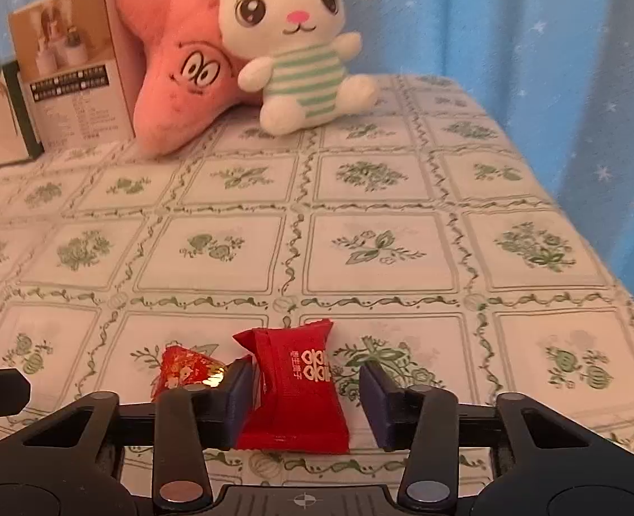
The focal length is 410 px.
| closer: the surface at (450, 259) or the plain red packet seen at (299, 386) | the plain red packet seen at (299, 386) |
| the surface at (374, 356) depth value | 19.5 cm |
| camera-to-surface at (489, 306) distance | 21.1 cm |
| the plain red packet seen at (299, 386) distance from the surface at (530, 353) | 11.6 cm |
| depth difference (the surface at (574, 159) farther than the surface at (597, 404)) | 42.0 cm |
